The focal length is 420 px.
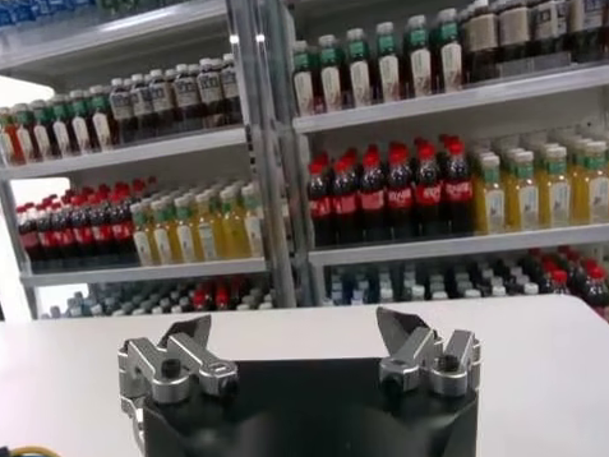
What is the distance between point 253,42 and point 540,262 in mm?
947

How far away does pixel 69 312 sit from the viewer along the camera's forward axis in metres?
1.41

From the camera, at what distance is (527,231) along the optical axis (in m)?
1.04

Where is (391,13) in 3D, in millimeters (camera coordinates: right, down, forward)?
(259, -645, 1276)

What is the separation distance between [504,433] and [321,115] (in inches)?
34.73

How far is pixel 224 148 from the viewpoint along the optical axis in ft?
4.84

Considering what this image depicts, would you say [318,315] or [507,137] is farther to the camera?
[507,137]

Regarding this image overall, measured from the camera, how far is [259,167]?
1.05 metres

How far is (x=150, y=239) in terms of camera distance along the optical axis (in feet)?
4.10

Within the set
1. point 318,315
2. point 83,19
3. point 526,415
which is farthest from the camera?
point 83,19

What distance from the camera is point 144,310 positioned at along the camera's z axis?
52.73 inches

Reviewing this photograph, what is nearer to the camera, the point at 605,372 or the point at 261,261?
the point at 605,372

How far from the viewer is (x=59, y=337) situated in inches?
24.96

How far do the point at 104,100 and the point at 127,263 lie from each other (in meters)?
0.50

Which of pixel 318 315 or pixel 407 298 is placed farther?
pixel 407 298

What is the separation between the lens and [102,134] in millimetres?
1243

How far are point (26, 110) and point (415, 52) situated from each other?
3.885 feet

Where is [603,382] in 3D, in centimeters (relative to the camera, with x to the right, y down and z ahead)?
(26.6, 13.7, 38.3)

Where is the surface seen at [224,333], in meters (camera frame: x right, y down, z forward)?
(-0.112, 0.146, 0.576)

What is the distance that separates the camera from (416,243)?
3.587 ft

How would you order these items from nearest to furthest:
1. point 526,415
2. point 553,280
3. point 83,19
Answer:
point 526,415 < point 553,280 < point 83,19

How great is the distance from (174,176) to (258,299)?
582mm

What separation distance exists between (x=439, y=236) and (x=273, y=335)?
2.256 feet
